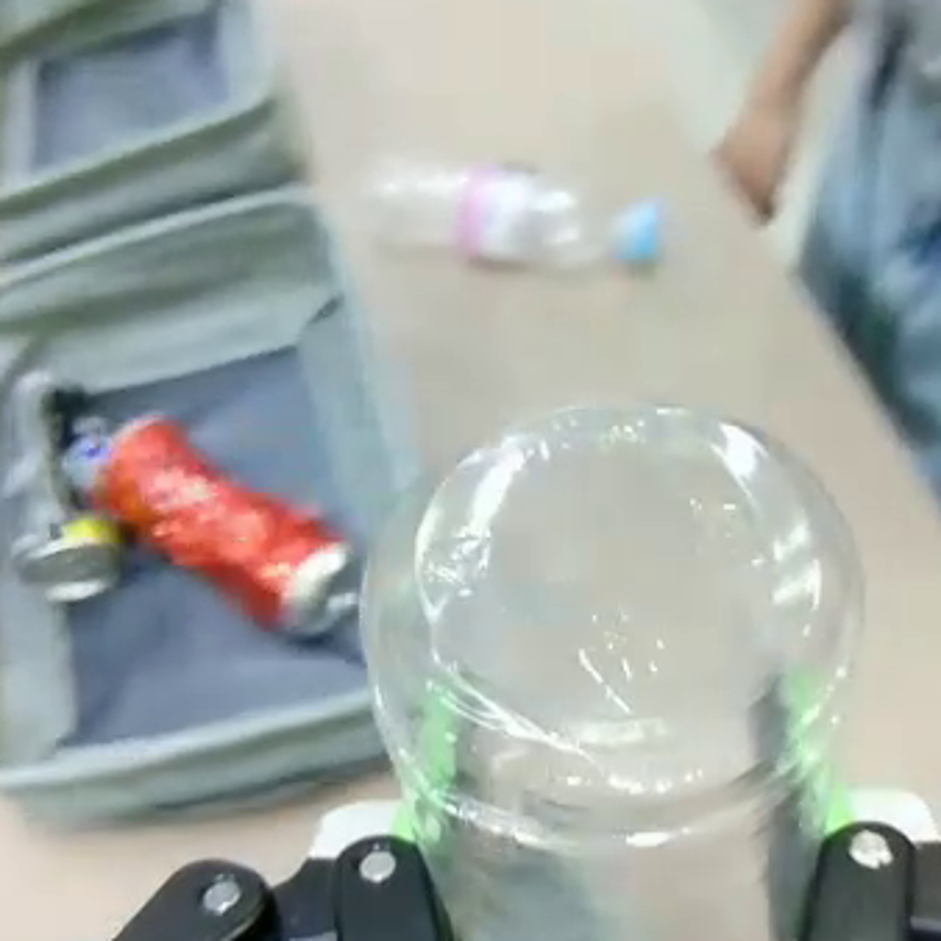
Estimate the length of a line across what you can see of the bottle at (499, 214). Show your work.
Actual size ~ 16.2 cm
Endpoints: (381, 208), (661, 224)
Apparent size = sqrt((661 - 381)**2 + (224 - 208)**2) = 280 px
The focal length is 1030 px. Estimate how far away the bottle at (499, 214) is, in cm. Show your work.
Distance = focal length * actual size / apparent size = 1030 * 16.2 / 280 = 59.6 cm
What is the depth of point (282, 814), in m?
0.42
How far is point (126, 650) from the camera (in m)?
0.46
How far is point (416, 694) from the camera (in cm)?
10.6
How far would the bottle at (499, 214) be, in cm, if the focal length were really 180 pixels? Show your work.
Distance = focal length * actual size / apparent size = 180 * 16.2 / 280 = 10.4 cm
